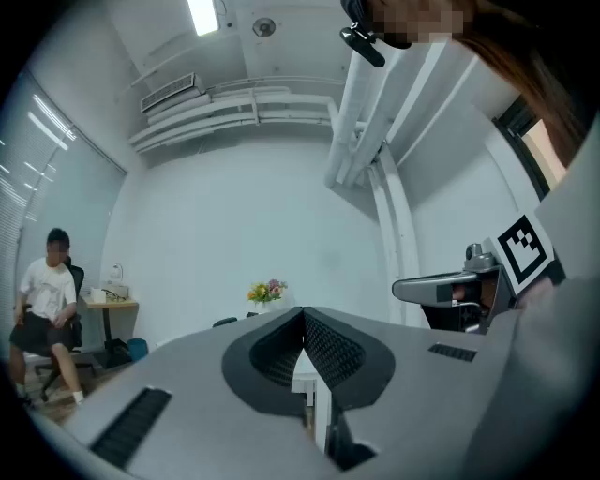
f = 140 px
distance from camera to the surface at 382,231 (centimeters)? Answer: 89.7 centimeters
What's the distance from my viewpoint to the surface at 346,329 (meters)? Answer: 0.062 meters
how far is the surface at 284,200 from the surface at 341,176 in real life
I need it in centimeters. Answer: 61.1 centimeters
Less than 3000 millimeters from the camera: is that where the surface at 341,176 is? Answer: Yes
